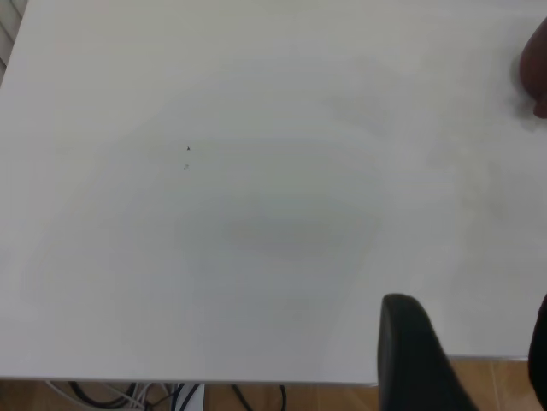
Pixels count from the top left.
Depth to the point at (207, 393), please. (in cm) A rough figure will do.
140 centimeters
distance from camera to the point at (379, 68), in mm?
607 millimeters
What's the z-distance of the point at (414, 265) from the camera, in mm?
503 millimeters
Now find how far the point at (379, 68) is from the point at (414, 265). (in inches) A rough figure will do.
10 inches
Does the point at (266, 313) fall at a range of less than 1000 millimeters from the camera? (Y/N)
Y
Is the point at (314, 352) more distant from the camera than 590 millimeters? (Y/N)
N
